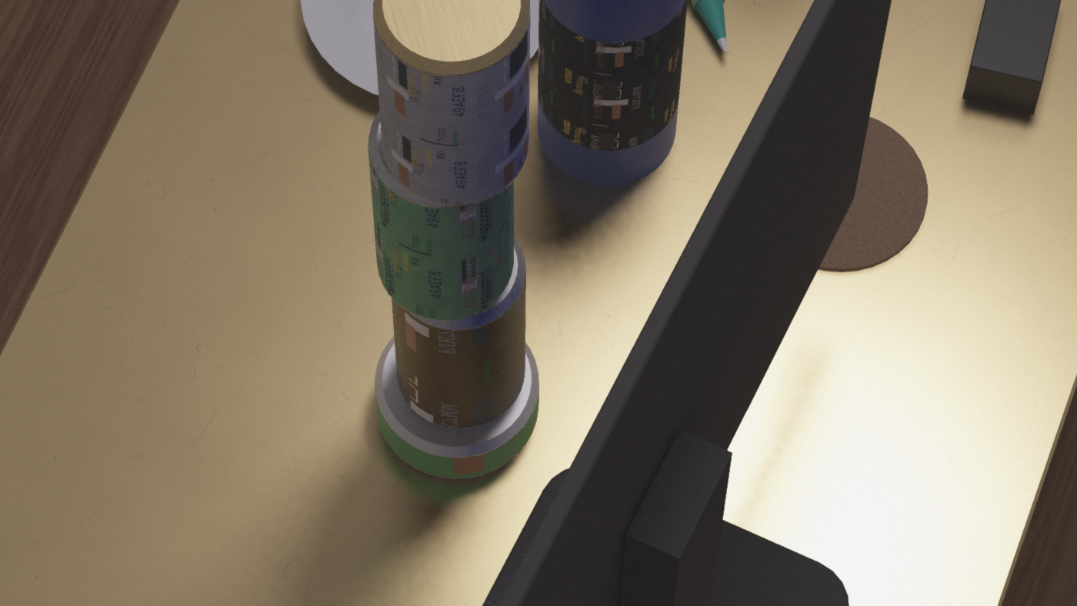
[request] For the can at 453,94 and the spot at pixel 908,144, whose distance to the camera is larger? Reply in plain English.
[reply] Looks like the spot at pixel 908,144.
[request] what is distance of the spot at pixel 914,148 to the camera
Reply in plain English.
[reply] Maybe 6.1 feet.
[request] Check whether the distance from the camera to the spot at pixel 481,361 exceeds 12 feet.
[reply] Nope.
[request] The spot at pixel 639,574 — depth? Reply in plain English.
[reply] Roughly 4.8 feet.
[request] Range to the spot at pixel 802,605? Reply in plain English.
[reply] 5.6 feet.
